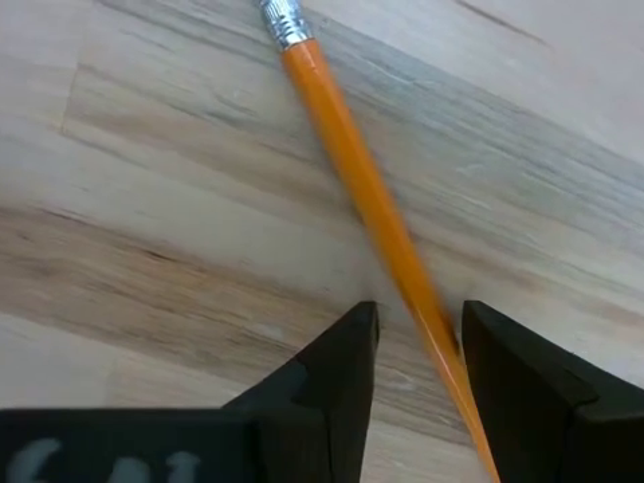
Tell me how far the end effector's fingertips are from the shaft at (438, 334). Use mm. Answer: 9
